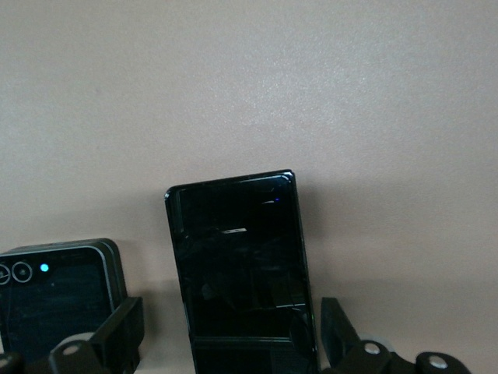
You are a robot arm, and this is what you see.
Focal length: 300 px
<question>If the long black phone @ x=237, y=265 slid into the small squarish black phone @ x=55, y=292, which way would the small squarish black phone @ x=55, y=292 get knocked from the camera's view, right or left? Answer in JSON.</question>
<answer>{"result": "left"}</answer>
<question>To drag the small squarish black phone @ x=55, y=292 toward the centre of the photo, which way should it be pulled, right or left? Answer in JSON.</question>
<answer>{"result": "right"}</answer>
